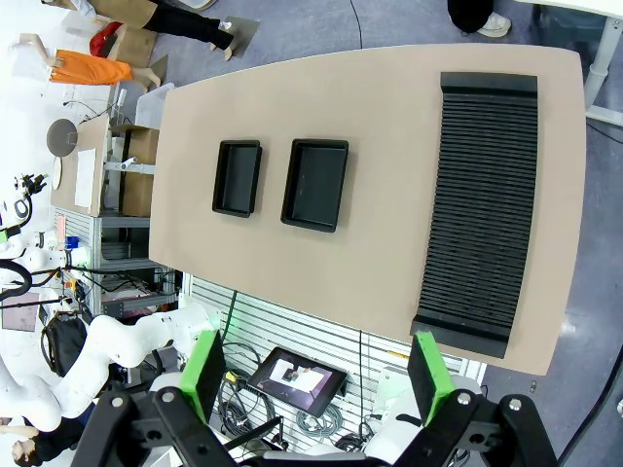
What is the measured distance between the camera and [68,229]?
2.048 metres

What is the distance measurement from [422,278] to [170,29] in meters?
2.016

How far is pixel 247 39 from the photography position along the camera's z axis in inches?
78.89

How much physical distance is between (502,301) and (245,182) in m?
0.650

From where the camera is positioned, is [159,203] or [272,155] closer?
[272,155]

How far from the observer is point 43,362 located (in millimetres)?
2404

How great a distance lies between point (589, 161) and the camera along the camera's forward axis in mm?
1065

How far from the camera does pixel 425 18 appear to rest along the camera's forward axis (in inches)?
54.36

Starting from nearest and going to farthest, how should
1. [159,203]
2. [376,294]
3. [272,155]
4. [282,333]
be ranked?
[376,294] → [272,155] → [282,333] → [159,203]

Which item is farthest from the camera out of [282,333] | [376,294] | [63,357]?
[63,357]

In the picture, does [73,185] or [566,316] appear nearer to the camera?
[566,316]

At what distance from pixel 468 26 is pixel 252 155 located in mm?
1171

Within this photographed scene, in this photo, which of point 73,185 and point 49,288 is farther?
point 49,288

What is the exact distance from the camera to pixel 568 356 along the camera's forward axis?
114.2cm

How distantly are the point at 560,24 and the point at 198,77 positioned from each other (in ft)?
7.601

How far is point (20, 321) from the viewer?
2.188 metres

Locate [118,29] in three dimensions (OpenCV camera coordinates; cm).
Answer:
(-181.5, -200.9, 247.1)

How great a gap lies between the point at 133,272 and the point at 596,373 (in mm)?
2922

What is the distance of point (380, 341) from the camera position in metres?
0.821

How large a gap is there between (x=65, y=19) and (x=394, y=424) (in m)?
3.982

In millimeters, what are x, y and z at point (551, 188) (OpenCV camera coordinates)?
(407, -93, 487)

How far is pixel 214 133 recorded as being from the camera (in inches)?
36.58

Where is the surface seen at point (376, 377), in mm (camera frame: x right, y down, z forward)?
(165, 340, 830)
